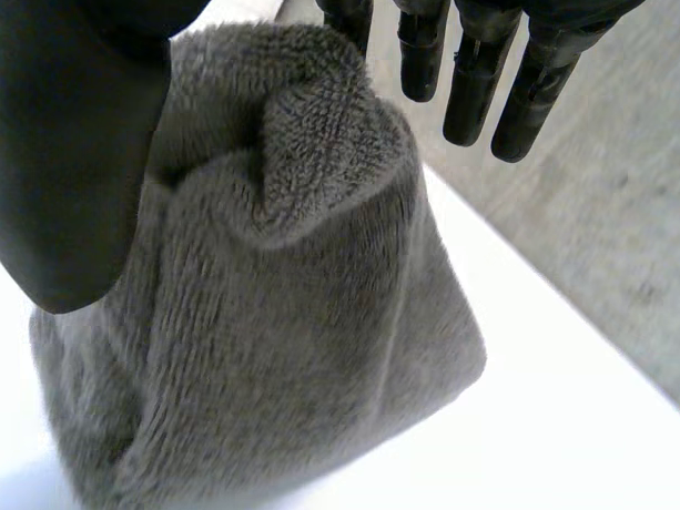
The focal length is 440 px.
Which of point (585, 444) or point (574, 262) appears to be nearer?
point (585, 444)

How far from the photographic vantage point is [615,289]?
541 millimetres

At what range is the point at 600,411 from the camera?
41.9cm

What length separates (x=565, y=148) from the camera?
1.843 ft

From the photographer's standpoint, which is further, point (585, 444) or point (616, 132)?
point (616, 132)

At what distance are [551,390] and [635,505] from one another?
0.101 m

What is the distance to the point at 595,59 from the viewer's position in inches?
20.94

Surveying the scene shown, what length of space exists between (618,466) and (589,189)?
0.325m

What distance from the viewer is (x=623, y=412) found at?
0.438 metres

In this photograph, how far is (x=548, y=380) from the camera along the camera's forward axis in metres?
0.414

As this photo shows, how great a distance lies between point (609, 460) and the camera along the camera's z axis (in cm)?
37.7

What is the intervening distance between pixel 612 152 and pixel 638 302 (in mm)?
184

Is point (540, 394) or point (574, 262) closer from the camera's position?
point (540, 394)

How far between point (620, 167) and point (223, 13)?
619mm

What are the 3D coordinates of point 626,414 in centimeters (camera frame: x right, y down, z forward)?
(28.7, 16.0, 43.9)

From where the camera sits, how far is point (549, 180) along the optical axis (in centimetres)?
57.7

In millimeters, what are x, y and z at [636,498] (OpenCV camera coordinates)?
(242, 199, 359)

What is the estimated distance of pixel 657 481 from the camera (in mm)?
384

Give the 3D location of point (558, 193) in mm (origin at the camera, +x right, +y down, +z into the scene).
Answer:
(286, -81, 571)

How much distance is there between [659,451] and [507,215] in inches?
12.61

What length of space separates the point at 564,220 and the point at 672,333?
0.583 feet
